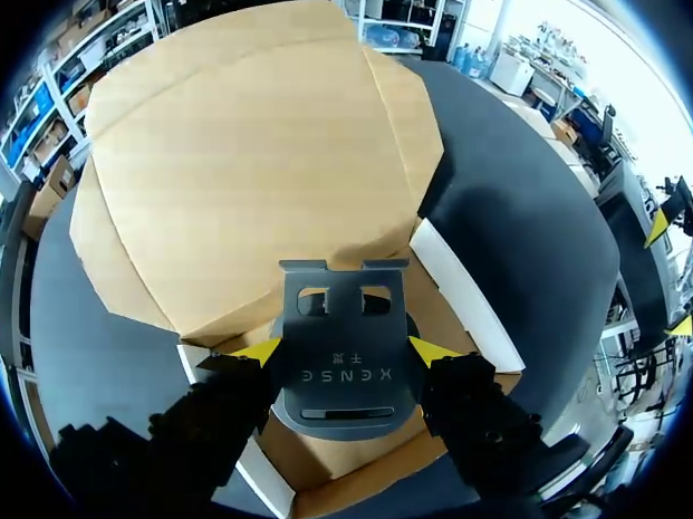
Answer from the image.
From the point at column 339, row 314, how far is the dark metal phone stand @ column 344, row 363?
2.1 centimeters

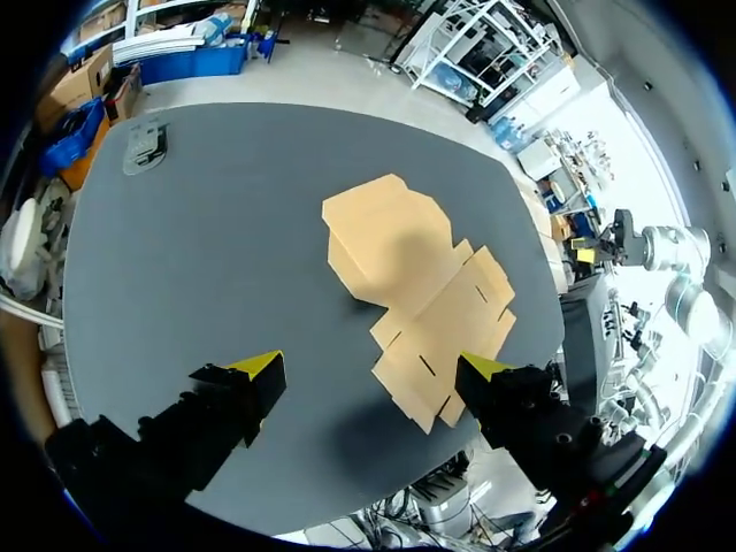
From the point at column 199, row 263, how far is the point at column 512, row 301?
58.9 centimeters

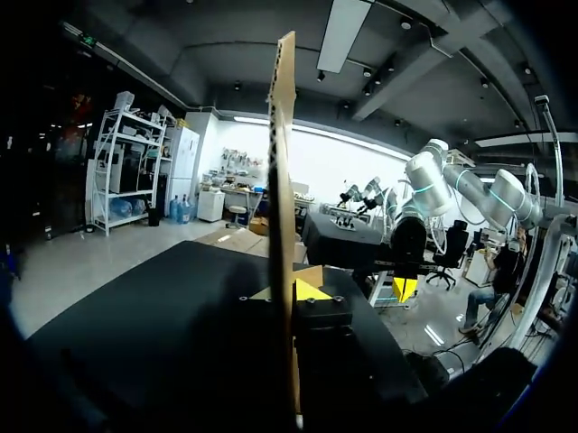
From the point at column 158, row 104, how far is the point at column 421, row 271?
485.9 centimeters

